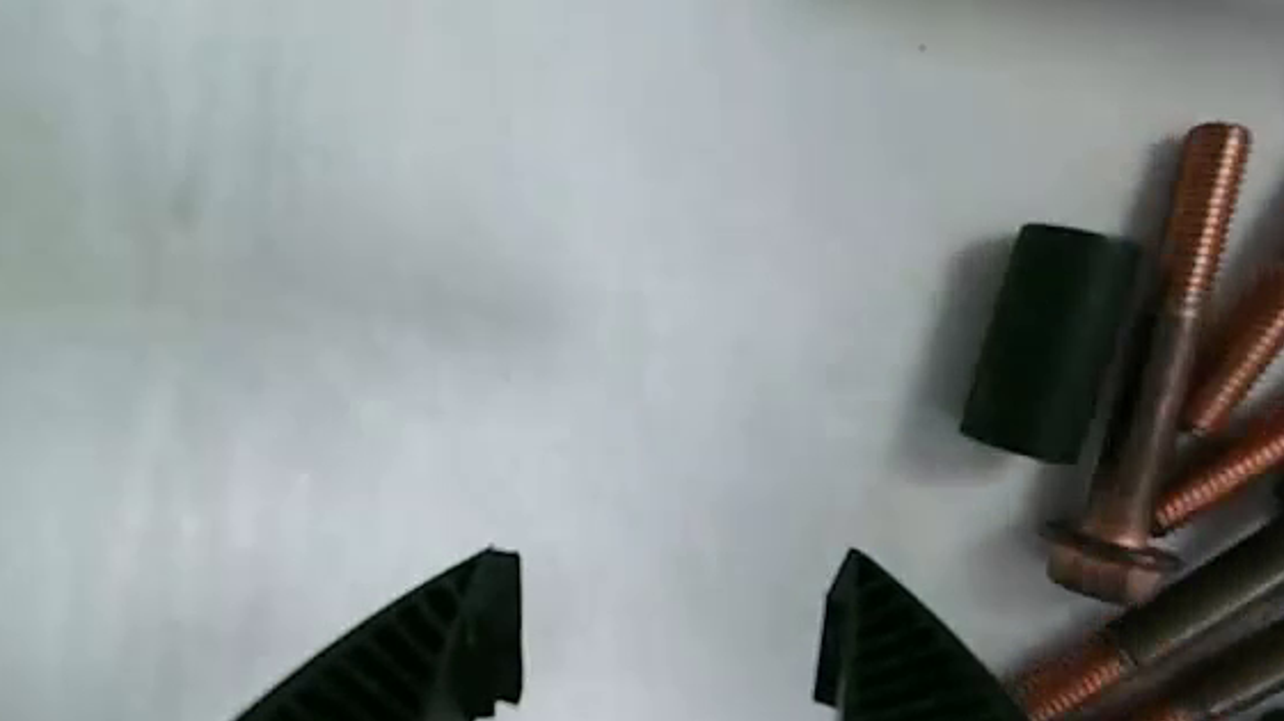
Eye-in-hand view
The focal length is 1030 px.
* **the sleeve span (cm):** 3.5
* **the sleeve range from camera (cm):** 15.9
* **true distance the bolt seen at x=1159, y=358 to the sleeve seen at x=1051, y=342 (cm):** 2.0
* **measured depth of the bolt (cm):** 16.4
